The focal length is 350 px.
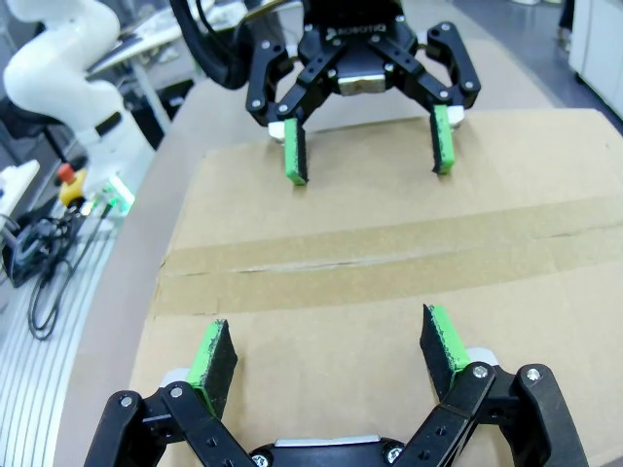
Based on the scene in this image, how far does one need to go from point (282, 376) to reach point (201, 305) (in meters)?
0.062

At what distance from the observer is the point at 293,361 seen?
15.3 cm

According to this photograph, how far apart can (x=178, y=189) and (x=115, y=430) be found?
38.9cm

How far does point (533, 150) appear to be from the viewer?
203mm

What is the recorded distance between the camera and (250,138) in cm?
46.4

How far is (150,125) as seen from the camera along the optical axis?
1.776 meters

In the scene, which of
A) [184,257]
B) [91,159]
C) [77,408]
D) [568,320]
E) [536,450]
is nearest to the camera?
[536,450]

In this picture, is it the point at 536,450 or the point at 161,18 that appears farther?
the point at 161,18

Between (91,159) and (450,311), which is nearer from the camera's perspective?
(450,311)

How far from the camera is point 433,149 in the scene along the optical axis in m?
0.202

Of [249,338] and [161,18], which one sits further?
[161,18]

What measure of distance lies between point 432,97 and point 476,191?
6.2 cm

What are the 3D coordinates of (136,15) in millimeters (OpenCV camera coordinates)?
(-2171, -2792, 3363)

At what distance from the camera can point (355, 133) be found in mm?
249

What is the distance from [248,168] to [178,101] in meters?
1.691

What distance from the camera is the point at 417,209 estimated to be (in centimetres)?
19.5

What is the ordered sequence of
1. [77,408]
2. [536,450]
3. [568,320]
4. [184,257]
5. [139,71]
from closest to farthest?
1. [536,450]
2. [568,320]
3. [184,257]
4. [77,408]
5. [139,71]

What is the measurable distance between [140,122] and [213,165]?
185.5 centimetres

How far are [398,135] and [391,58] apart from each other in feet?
0.190

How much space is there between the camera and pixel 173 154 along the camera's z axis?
48.2cm

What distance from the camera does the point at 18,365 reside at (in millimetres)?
465

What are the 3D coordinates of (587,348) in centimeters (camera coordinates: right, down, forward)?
(12.6, 4.9, 12.1)

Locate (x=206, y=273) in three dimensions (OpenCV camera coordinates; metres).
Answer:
(-0.060, 0.019, 0.196)
